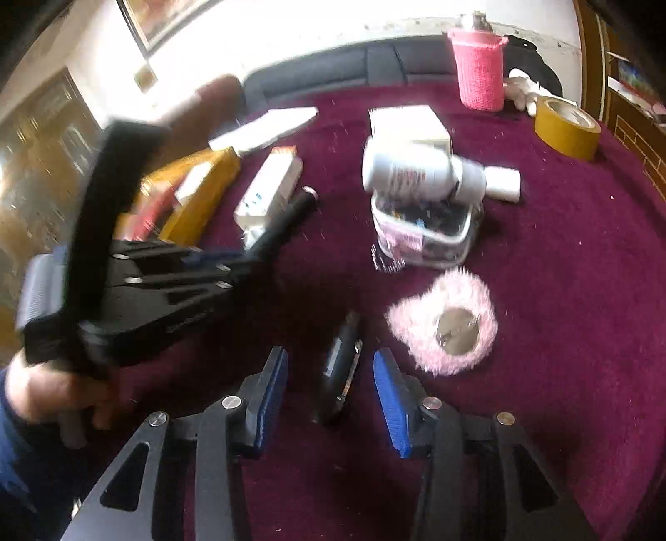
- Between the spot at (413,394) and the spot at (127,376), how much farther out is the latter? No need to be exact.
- roughly 0.10 meters
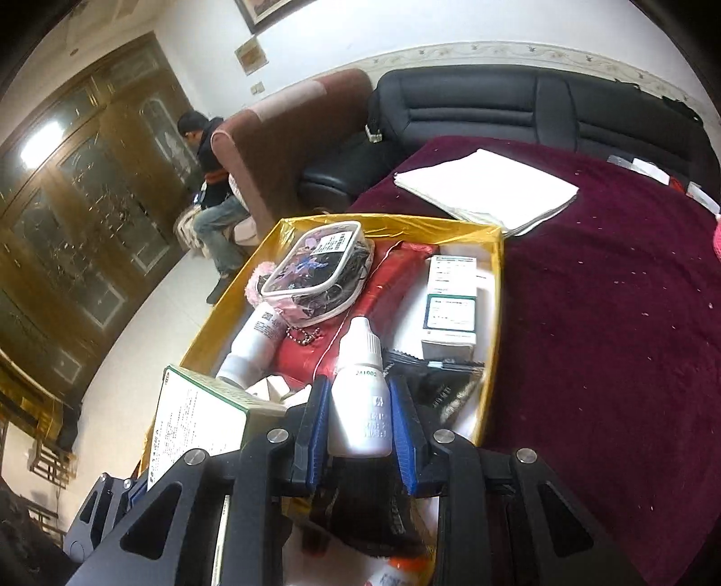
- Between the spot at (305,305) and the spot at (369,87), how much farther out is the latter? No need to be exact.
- roughly 1.05 meters
